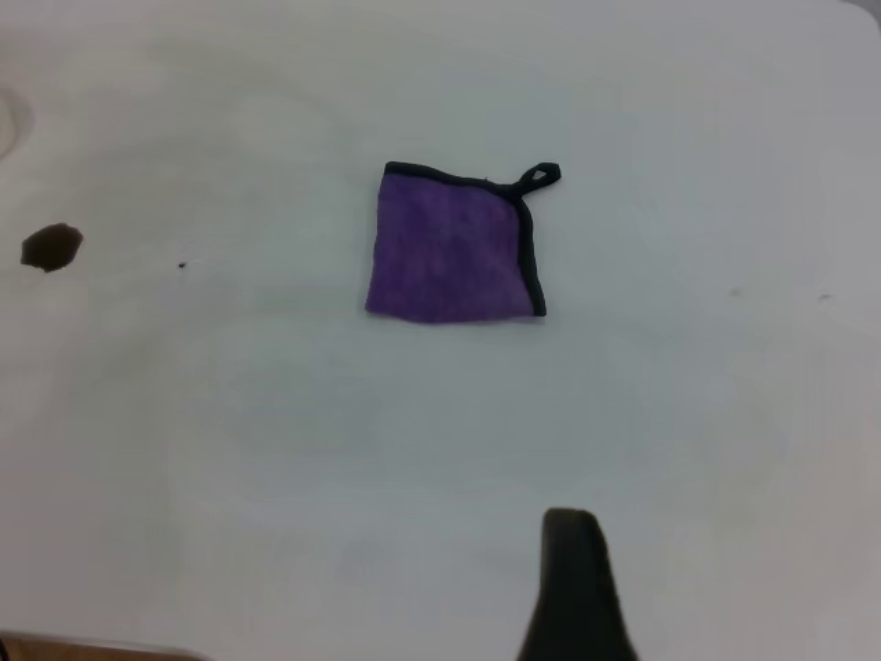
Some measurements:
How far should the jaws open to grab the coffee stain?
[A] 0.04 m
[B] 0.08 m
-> A
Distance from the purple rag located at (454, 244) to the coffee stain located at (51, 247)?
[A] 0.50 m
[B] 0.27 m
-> B
